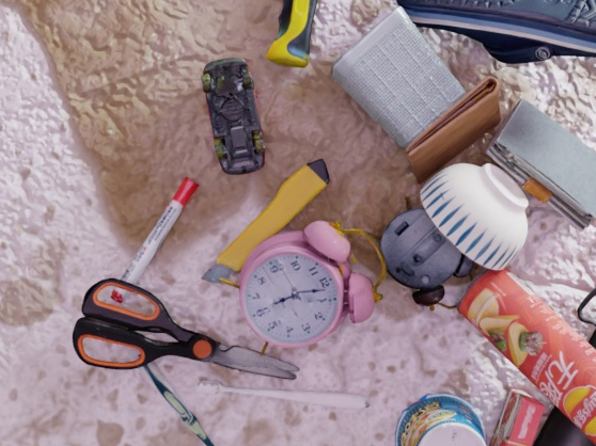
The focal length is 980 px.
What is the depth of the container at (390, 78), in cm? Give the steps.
Endpoints: (361, 38), (437, 119)
Actual span ≈ 11.3 cm
Span in the image = √((437 − 361)² + (119 − 38)²) = 111 px
Distance from the camera = focal length × actual span / span in the image = 980 × 11.3 / 111 = 99.8 cm
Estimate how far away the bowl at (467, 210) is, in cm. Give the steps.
Endpoints: (439, 170), (520, 250)
Actual span ≈ 11.3 cm
Span in the image = √((520 − 439)² + (250 − 170)²) = 114 px
Distance from the camera = focal length × actual span / span in the image = 980 × 11.3 / 114 = 97.1 cm
